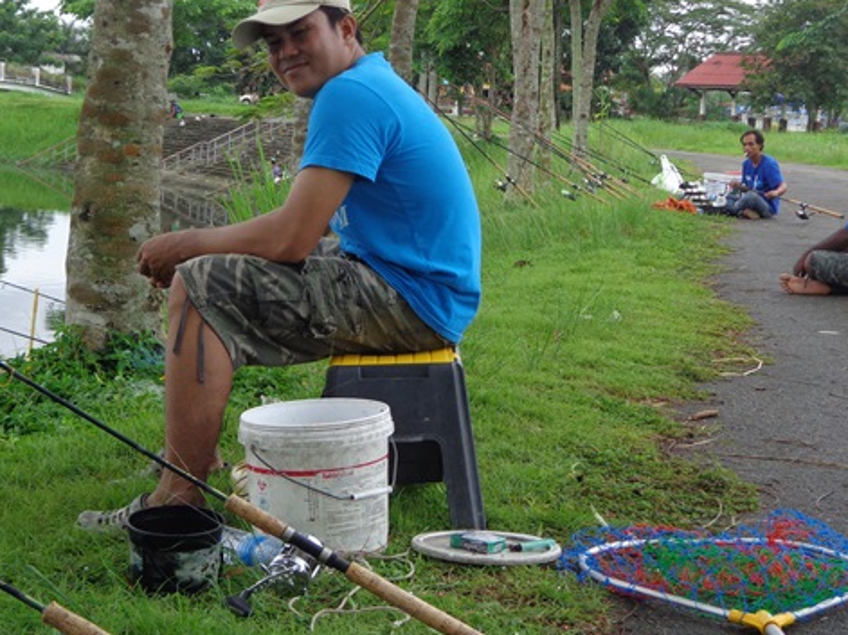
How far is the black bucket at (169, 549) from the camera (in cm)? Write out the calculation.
Edge pixels: (129, 549), (223, 549)
Actual size: about 24.4 cm
Size in pixels = 223 - 129 = 94 px
Focal length: about 1170 px
Distance from the camera = focal length * actual size / size in pixels = 1170 * 24.4 / 94 = 303.7 cm
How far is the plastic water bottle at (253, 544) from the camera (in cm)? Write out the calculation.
Edge pixels: (222, 539), (283, 549)
Actual size: about 17.5 cm
Size in pixels = sqrt((283 - 222)^2 + (549 - 539)^2) = 62 px
Distance from the camera = focal length * actual size / size in pixels = 1170 * 17.5 / 62 = 330.2 cm
